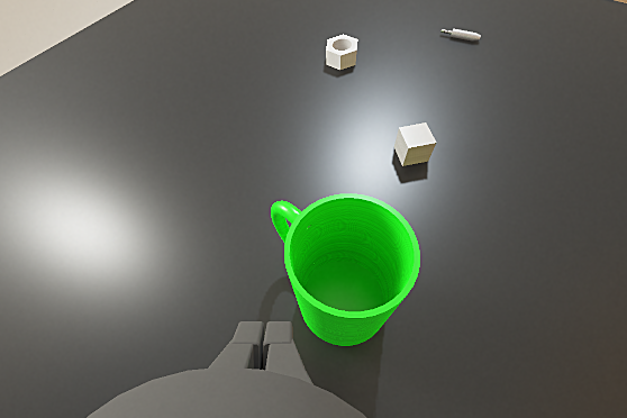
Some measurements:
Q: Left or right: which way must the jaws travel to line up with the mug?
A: right
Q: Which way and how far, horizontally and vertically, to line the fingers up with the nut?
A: 8 centimetres right / 23 centimetres up
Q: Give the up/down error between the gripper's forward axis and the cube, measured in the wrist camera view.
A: 11 centimetres up
